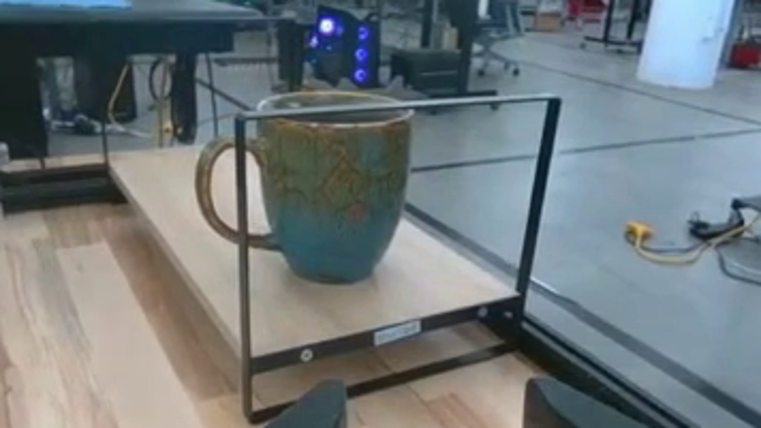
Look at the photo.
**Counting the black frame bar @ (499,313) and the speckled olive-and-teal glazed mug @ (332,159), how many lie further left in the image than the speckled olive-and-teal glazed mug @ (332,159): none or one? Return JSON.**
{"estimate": "none"}

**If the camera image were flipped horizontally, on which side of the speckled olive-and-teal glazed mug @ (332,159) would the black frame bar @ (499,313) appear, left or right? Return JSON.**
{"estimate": "left"}

